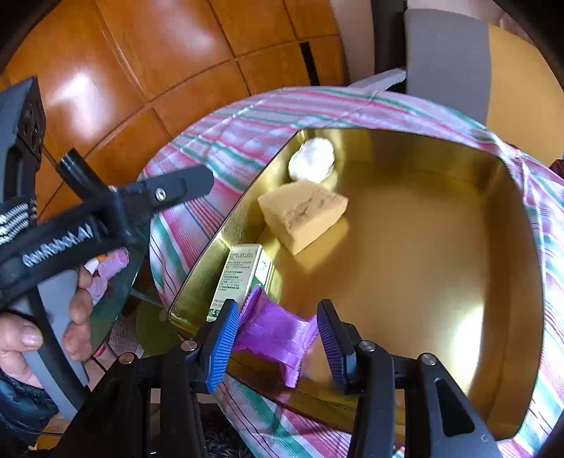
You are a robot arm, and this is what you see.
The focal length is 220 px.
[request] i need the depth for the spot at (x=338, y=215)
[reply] about 20.5 centimetres
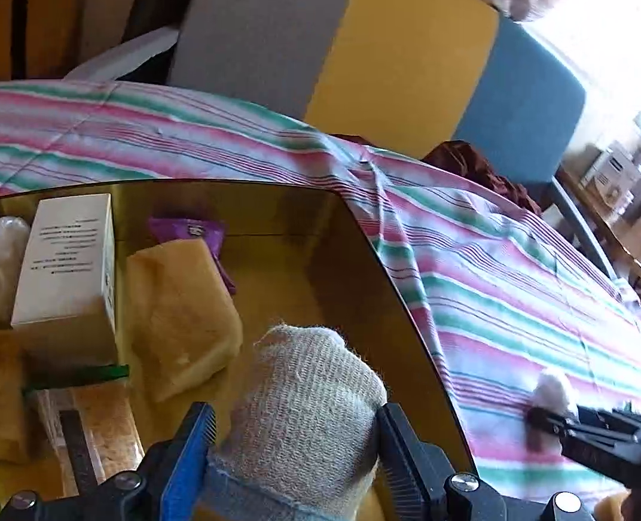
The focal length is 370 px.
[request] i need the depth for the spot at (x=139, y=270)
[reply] about 14.9 centimetres
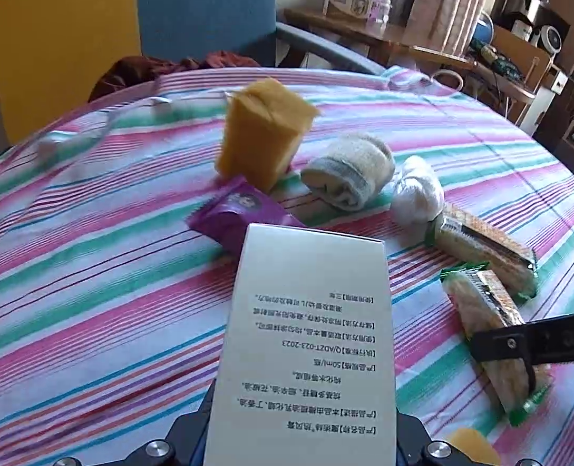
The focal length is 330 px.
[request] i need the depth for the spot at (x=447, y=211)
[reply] about 24.4 centimetres
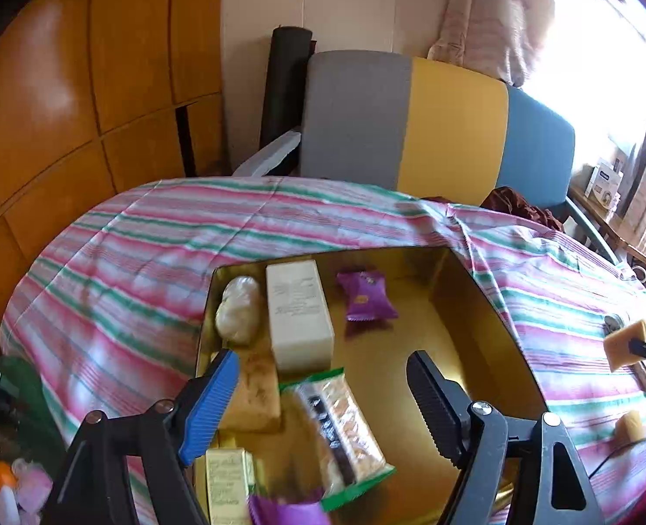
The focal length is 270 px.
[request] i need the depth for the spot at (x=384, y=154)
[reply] about 89.0 centimetres
